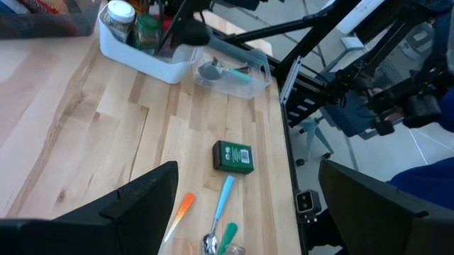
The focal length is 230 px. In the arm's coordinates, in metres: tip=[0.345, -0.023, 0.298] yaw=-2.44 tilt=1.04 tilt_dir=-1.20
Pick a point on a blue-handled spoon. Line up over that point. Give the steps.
Blue-handled spoon: at (208, 241)
Going straight down, the gripper lands at: (134, 248)
Error right in the picture ≈ 0.116 m
Error up in the picture ≈ 0.018 m
Picture right, in the arm's axes = (cos(yaw), sin(yaw)) = (cos(-2.44), sin(-2.44)) = (-0.764, -0.645)
Picture up, in the arm's axes = (-sin(yaw), cos(yaw)) = (0.645, -0.764)
Move = error right · picture right + error up · picture up = 0.116 · (-0.764, -0.645) + 0.018 · (0.645, -0.764) = (-0.077, -0.089) m
Goal = tip + move = (0.345, -0.023) + (-0.077, -0.089) = (0.268, -0.112) m
Length of the move = √((-0.077)² + (-0.089)²) = 0.118 m
Lined up before the move (within 0.02 m)? 0.118 ≥ 0.02, so no
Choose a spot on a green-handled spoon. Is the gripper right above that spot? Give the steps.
Green-handled spoon: at (232, 227)
Going straight down, the gripper lands at: (134, 248)
Error right in the picture ≈ 0.164 m
Error up in the picture ≈ 0.045 m
Picture right, in the arm's axes = (cos(yaw), sin(yaw)) = (cos(-2.44), sin(-2.44)) = (-0.764, -0.645)
Picture up, in the arm's axes = (-sin(yaw), cos(yaw)) = (0.645, -0.764)
Move = error right · picture right + error up · picture up = 0.164 · (-0.764, -0.645) + 0.045 · (0.645, -0.764) = (-0.096, -0.140) m
Goal = tip + move = (0.345, -0.023) + (-0.096, -0.140) = (0.249, -0.163) m
Length of the move = √((-0.096)² + (-0.140)²) = 0.170 m
Lined up (within 0.02 m)? 0.170 ≥ 0.02, so no
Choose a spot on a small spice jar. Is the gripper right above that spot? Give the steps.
Small spice jar: at (120, 13)
Going straight down, the gripper lands at: (134, 248)
Error right in the picture ≈ -0.125 m
Error up in the picture ≈ 0.353 m
Picture right, in the arm's axes = (cos(yaw), sin(yaw)) = (cos(-2.44), sin(-2.44)) = (-0.764, -0.645)
Picture up, in the arm's axes = (-sin(yaw), cos(yaw)) = (0.645, -0.764)
Move = error right · picture right + error up · picture up = -0.125 · (-0.764, -0.645) + 0.353 · (0.645, -0.764) = (0.323, -0.189) m
Goal = tip + move = (0.345, -0.023) + (0.323, -0.189) = (0.668, -0.212) m
Length of the move = √(0.323² + (-0.189)²) = 0.374 m
Lined up (within 0.02 m)? 0.374 ≥ 0.02, so no
